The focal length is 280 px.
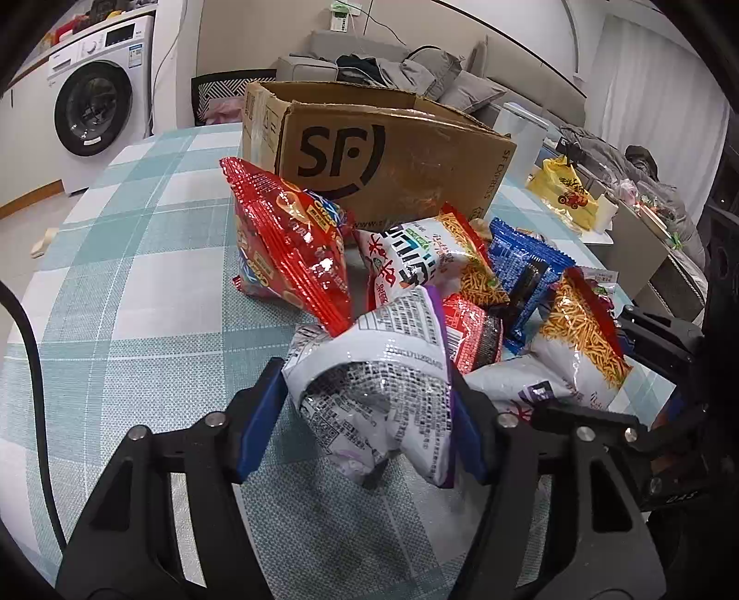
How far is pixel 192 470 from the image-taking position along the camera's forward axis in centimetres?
5.0

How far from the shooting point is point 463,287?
0.197 metres

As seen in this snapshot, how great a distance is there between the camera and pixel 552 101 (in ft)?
7.042

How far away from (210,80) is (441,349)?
7.519ft

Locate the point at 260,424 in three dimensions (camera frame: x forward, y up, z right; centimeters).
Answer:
(7.7, -4.2, -3.1)

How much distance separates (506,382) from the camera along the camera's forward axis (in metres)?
0.111

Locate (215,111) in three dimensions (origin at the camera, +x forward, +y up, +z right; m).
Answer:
(1.542, 1.283, -1.050)

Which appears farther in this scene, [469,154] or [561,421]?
[469,154]

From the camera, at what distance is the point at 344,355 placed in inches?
3.68

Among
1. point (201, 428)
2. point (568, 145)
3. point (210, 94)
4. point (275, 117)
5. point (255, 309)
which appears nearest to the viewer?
point (201, 428)

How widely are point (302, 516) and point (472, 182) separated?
29.8cm

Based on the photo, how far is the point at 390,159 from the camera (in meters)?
0.199

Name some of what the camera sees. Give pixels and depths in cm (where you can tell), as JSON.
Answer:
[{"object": "open SF cardboard box", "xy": [393, 156], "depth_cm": 19.8}, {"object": "red chip bag", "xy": [290, 239]}, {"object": "table", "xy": [138, 278], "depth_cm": 18.8}, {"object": "yellow bag", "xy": [564, 190], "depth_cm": 77.4}, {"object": "white-and-purple bag", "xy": [384, 369], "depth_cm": 8.9}]

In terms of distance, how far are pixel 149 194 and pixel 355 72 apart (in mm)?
1542

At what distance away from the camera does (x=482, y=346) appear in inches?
6.74

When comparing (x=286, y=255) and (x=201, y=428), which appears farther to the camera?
(x=286, y=255)

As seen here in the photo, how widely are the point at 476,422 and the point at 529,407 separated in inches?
1.97

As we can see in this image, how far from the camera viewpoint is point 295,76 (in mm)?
1062
